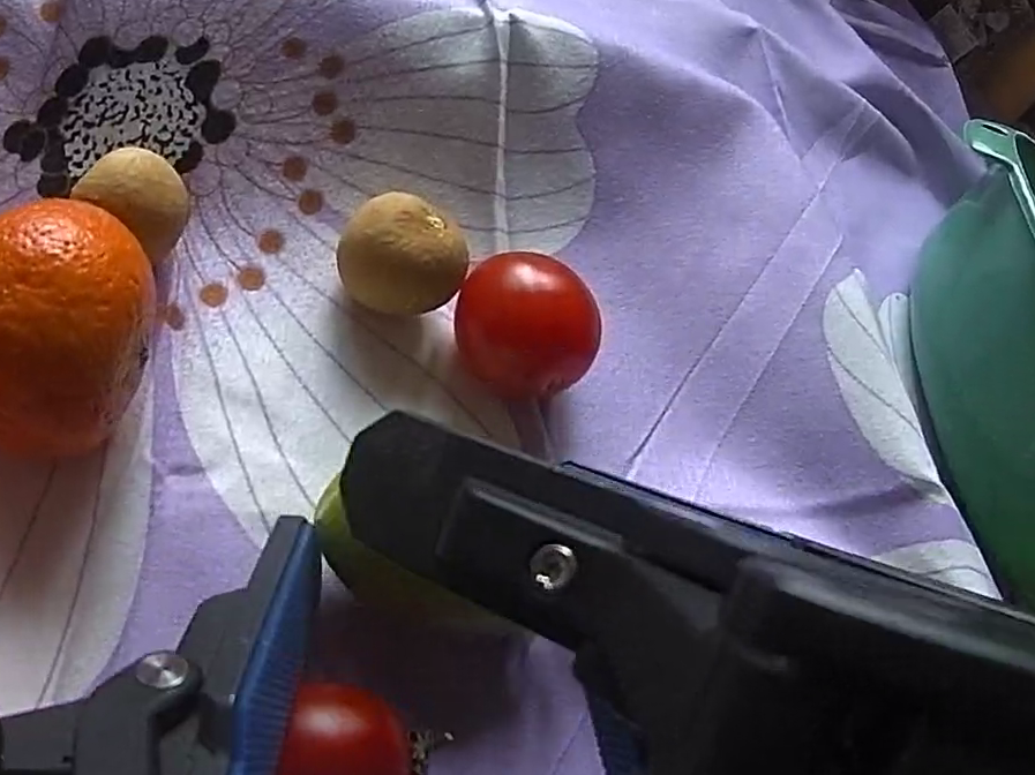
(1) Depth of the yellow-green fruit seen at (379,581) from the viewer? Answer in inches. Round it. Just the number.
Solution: 4
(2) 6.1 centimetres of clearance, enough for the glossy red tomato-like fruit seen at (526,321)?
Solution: yes
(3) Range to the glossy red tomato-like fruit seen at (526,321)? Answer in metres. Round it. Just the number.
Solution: 0.14
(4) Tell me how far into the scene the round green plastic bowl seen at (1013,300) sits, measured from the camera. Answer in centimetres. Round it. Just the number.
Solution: 17
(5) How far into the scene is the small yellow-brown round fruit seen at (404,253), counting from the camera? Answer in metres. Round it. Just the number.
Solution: 0.14
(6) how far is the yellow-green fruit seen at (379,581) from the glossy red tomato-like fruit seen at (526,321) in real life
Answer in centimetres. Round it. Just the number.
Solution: 6
